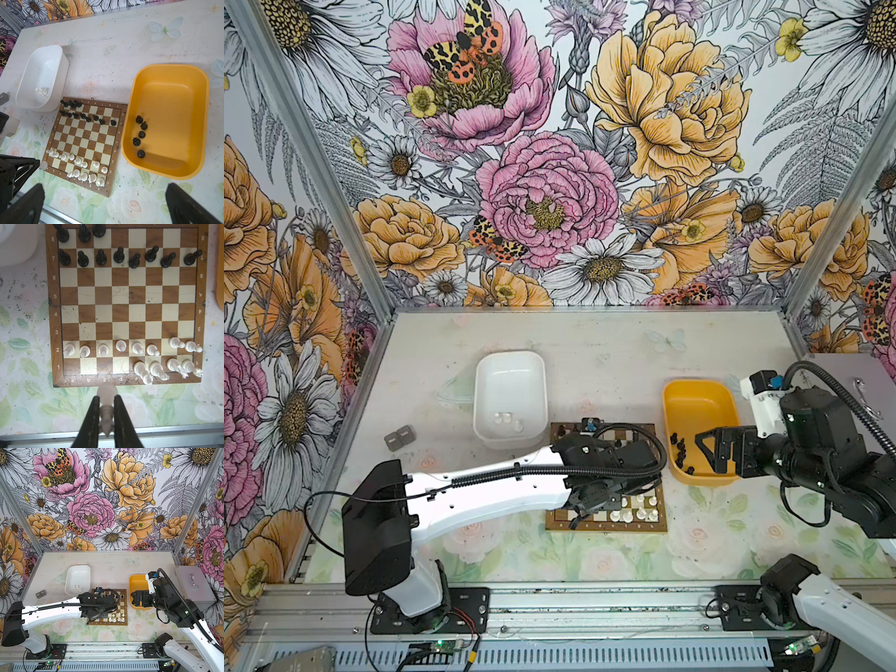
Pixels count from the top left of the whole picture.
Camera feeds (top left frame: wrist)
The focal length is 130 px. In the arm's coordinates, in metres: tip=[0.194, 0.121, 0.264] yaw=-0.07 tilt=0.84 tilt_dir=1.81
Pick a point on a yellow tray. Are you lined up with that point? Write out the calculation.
Yellow tray: pixel (171, 66)
Spot straight below the gripper: (136, 170)
Offset right in the image ≈ 0.111 m
Offset up in the image ≈ 0.227 m
Image right, in the arm's axes = (cos(yaw), sin(yaw)) = (cos(-0.07), sin(-0.07)) = (0.998, -0.070)
Image up, in the arm's axes = (-sin(yaw), cos(yaw)) = (0.070, 0.998)
Move = offset right × image right + offset up × image up = 0.111 × (0.998, -0.070) + 0.227 × (0.070, 0.998) = (0.127, 0.219) m
Goal = tip + move = (0.194, 0.121) + (0.127, 0.219) = (0.321, 0.340) m
Distance to move = √(0.127² + 0.219²) = 0.253 m
Lined up (within 0.02 m)? 0.253 ≥ 0.02, so no
